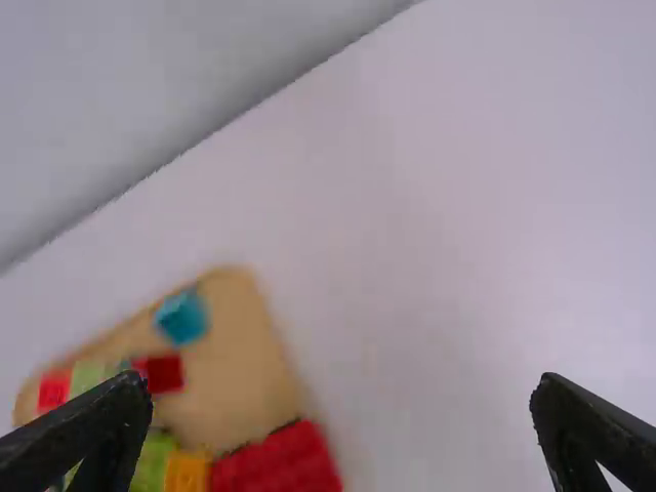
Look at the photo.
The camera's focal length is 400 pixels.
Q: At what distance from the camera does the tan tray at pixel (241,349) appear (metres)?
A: Approximately 0.33 metres.
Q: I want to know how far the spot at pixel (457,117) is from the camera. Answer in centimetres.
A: Approximately 32 centimetres.
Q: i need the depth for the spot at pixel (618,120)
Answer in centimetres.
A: Approximately 29 centimetres.
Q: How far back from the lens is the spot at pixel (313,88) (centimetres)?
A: Approximately 37 centimetres.
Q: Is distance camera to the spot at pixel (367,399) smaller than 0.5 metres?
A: Yes.
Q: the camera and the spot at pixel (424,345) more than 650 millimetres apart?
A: No.
